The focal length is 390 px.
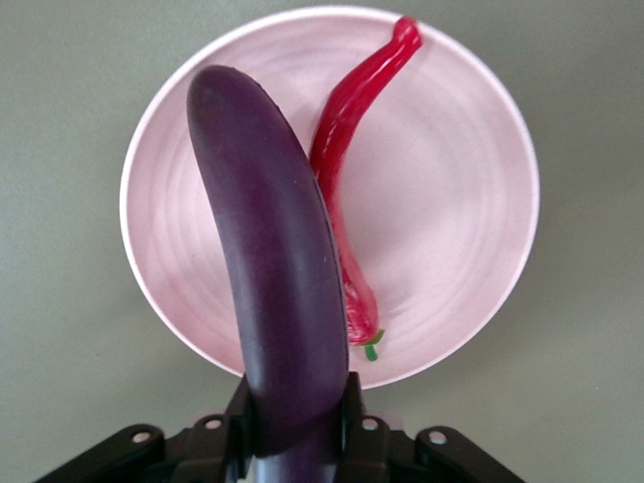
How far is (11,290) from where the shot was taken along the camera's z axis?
0.707ft

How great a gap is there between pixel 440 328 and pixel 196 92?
17.6 cm

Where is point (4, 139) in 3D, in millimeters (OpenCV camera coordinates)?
(-149, -50, 180)

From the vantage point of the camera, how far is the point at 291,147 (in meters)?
0.12

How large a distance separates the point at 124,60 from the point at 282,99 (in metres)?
0.07

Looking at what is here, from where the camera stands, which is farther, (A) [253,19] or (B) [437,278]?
(B) [437,278]

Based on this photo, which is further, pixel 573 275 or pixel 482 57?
pixel 573 275

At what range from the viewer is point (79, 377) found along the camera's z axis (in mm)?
247

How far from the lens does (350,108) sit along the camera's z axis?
0.567 feet

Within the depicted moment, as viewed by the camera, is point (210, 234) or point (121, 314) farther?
point (121, 314)

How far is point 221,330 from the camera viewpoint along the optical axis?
217 mm

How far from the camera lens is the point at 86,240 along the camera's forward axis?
0.673 feet

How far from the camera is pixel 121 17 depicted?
0.529ft

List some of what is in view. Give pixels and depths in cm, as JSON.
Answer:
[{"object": "pink plate", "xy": [453, 201], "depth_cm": 19.9}, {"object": "chili", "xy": [334, 141], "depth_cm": 17.8}]

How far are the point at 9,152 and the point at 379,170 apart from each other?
176 millimetres

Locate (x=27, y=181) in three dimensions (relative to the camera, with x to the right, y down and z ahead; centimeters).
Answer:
(-14.6, -3.1, 18.9)

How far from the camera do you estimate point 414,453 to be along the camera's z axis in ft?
0.36

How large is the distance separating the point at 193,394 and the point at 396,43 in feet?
0.78
